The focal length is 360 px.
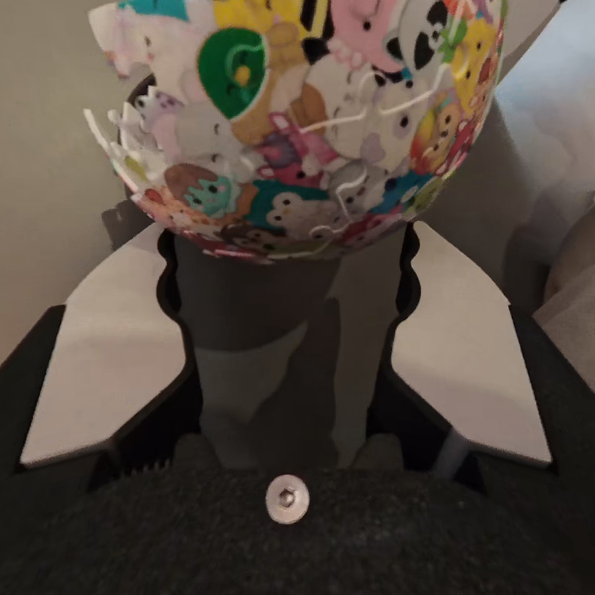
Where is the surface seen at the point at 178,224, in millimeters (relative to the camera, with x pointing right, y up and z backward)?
(-29, 19, -85)

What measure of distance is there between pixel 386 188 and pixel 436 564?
0.202 feet

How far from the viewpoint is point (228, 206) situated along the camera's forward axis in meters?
0.074

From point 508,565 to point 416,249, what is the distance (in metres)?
0.075

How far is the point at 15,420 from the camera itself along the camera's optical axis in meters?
0.065

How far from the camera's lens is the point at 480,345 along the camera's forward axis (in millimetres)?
79

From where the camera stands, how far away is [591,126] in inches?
12.82

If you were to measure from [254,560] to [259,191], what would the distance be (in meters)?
0.057

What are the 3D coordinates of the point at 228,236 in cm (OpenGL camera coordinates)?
(-1.6, 1.5, -8.4)

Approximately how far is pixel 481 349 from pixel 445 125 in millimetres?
47

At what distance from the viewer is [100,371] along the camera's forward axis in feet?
0.239

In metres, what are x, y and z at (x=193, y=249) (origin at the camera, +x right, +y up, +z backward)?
(-0.049, 0.025, -0.168)

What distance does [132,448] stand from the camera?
0.219 feet

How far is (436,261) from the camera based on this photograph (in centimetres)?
10.2

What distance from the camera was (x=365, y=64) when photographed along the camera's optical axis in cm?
5.6

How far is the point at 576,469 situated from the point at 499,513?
1.9 centimetres

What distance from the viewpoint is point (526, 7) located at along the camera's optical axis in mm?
110

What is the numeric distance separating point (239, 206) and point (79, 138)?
119mm
